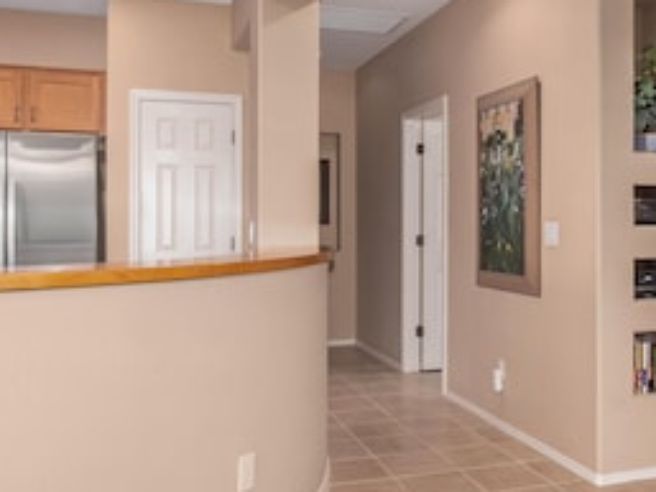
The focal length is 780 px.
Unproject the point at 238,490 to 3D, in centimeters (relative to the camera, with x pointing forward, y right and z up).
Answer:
(271, -29, -83)

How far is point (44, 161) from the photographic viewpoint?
206 inches

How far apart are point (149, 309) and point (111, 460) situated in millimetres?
435

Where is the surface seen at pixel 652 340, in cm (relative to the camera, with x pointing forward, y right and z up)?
(385, 167, -49)

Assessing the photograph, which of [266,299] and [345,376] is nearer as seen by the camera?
[266,299]

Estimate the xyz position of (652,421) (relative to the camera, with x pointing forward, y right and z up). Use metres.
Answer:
(3.54, 1.53, -0.83)

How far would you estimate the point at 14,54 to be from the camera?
5.43 metres

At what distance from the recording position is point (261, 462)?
9.28ft

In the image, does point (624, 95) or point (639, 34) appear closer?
point (624, 95)

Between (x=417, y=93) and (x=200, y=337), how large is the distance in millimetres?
3605

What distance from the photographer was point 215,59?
5181 mm

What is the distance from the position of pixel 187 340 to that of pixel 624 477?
7.22ft

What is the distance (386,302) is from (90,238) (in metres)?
2.41

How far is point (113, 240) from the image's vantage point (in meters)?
5.13

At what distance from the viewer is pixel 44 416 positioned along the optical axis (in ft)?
7.21

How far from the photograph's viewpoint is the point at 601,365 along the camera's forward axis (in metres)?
3.46

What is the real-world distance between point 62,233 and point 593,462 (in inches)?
139

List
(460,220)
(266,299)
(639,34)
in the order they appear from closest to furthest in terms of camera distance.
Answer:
(266,299) < (639,34) < (460,220)

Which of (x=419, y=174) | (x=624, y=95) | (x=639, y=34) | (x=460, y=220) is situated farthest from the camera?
(x=419, y=174)

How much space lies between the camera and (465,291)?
491 cm

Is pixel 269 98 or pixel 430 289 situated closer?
pixel 269 98

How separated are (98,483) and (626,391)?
235 cm

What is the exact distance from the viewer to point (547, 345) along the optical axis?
12.8 feet
